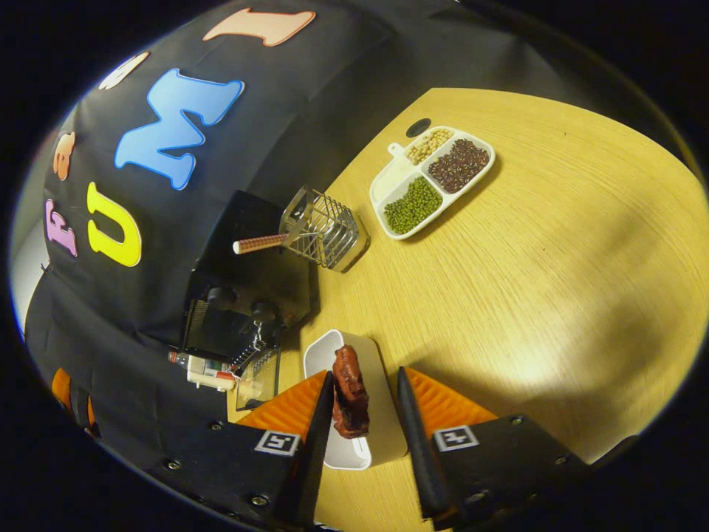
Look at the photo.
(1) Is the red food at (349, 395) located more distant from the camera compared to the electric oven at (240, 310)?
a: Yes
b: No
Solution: b
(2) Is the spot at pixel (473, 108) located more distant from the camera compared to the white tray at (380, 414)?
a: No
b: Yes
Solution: b
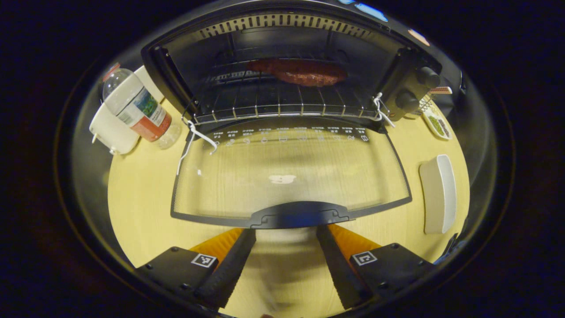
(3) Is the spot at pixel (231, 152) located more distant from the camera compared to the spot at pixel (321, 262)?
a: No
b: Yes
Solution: b
